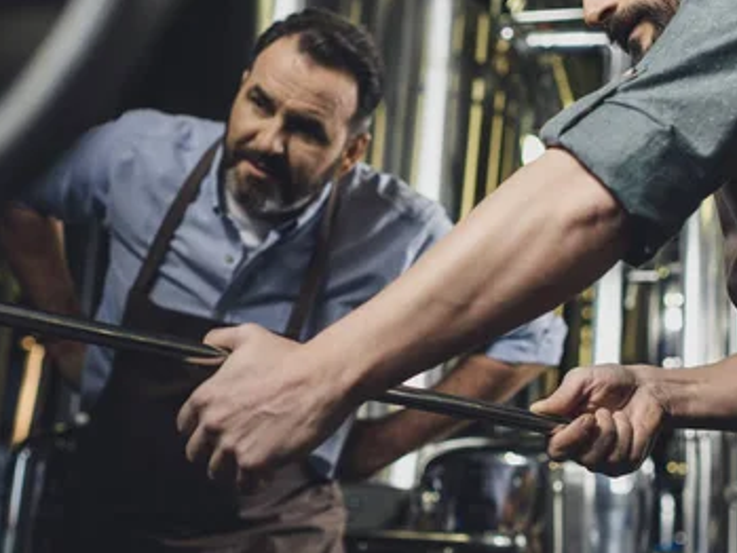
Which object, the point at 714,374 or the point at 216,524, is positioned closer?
the point at 714,374

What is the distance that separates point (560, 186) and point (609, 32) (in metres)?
0.50

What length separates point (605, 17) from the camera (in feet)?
4.84

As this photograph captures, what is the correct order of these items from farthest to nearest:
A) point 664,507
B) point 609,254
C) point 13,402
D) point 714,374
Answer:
point 13,402 > point 664,507 > point 714,374 > point 609,254

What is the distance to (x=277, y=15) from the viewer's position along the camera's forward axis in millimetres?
3742

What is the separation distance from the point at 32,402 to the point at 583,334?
3523 mm

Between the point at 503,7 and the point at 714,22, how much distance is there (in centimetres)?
350

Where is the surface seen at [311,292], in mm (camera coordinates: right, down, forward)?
(-117, 33, 2400)

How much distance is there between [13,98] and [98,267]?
2779 millimetres

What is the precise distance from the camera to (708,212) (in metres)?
4.01

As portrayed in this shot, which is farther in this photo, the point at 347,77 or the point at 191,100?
the point at 191,100

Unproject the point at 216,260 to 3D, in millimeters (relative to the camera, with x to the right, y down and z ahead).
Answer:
(-320, -33, 2469)

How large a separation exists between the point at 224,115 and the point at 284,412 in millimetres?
2701

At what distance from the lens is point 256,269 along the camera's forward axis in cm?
246

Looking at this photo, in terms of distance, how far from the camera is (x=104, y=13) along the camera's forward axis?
52cm

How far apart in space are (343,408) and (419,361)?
0.08 m

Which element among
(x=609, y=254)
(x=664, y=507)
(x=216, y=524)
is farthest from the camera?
(x=664, y=507)

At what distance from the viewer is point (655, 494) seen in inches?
123

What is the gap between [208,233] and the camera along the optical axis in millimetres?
2491

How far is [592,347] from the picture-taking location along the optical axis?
3.90 meters

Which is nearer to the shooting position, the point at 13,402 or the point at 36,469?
the point at 36,469

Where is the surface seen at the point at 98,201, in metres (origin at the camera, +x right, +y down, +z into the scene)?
(-0.60, -0.17, 2.61)

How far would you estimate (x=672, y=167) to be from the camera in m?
1.06
